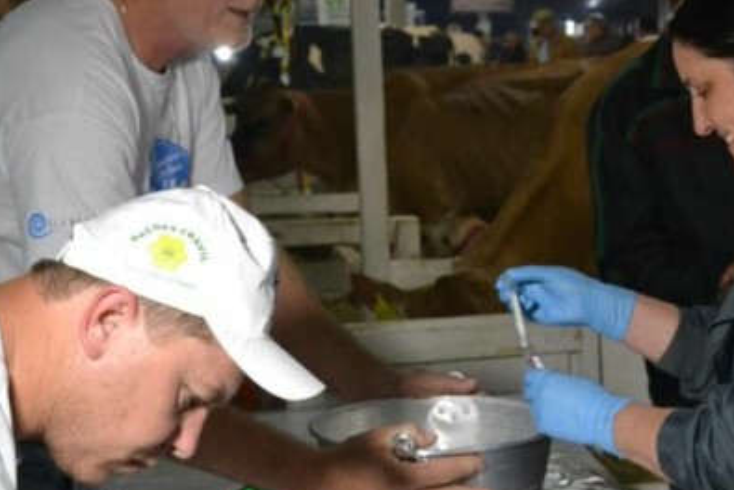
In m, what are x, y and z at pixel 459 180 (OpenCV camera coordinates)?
(0.61, -0.42, 9.93)

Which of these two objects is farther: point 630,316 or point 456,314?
point 456,314

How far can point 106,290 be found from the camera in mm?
1367

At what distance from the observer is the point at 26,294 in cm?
141

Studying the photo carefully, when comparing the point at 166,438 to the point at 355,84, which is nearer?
the point at 166,438

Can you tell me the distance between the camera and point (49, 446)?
1466mm

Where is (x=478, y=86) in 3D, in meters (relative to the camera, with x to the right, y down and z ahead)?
(0.75, -1.07, 10.11)

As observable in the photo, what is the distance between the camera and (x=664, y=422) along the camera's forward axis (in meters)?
1.89

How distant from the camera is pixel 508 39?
16.1 meters

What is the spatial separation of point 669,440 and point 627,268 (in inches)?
51.2

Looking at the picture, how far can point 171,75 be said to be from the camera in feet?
8.23

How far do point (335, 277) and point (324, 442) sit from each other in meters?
5.83

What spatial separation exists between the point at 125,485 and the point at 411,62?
12391 mm

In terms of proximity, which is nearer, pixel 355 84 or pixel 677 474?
pixel 677 474

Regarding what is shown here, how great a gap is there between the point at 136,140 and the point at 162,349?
888 millimetres

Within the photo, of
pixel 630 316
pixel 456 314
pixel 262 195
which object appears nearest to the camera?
pixel 630 316

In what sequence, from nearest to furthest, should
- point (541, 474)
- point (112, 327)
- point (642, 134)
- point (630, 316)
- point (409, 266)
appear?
point (112, 327)
point (541, 474)
point (630, 316)
point (642, 134)
point (409, 266)

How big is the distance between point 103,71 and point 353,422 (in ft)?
2.10

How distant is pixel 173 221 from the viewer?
1385mm

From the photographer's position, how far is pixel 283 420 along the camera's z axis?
301cm

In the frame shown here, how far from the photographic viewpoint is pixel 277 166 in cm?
968

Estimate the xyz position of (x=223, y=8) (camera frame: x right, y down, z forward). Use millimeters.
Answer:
(-227, -378, 2423)

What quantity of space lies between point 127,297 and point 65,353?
8cm
